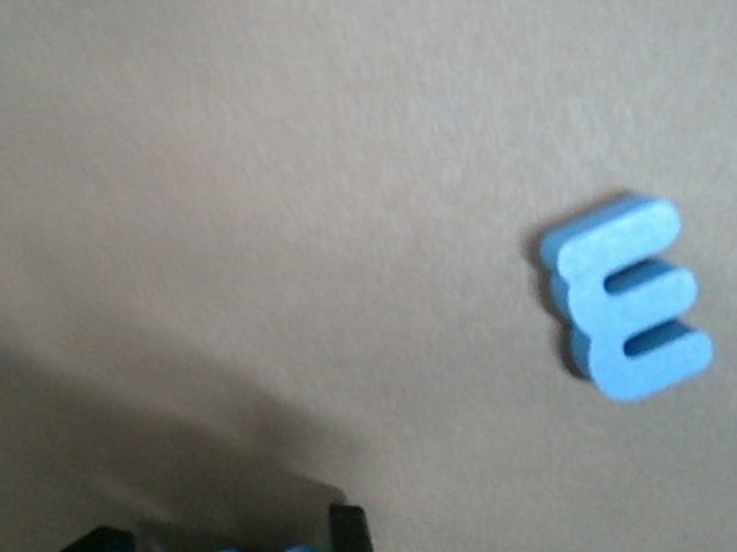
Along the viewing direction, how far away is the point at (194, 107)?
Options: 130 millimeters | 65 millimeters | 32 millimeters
130 millimeters

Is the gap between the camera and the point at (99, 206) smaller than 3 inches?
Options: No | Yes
No

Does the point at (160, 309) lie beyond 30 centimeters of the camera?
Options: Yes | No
No

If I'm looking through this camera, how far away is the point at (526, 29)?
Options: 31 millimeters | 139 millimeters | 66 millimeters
139 millimeters

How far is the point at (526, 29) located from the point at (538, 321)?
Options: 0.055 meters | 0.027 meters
0.055 meters

